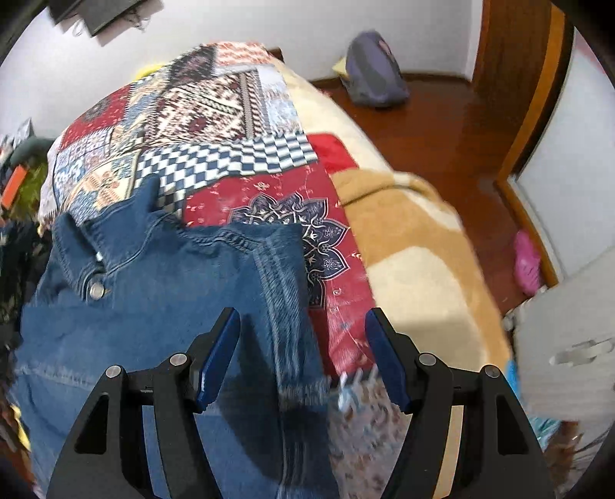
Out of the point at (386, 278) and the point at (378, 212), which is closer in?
The closer one is the point at (386, 278).

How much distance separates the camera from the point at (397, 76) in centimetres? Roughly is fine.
Approximately 91 cm.

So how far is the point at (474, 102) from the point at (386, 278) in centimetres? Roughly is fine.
Roughly 176 cm in a straight line.

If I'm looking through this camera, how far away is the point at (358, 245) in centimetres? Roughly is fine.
17 cm.

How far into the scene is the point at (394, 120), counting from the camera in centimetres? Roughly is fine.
About 98 cm from the camera.

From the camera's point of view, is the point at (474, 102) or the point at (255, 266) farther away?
That's the point at (474, 102).

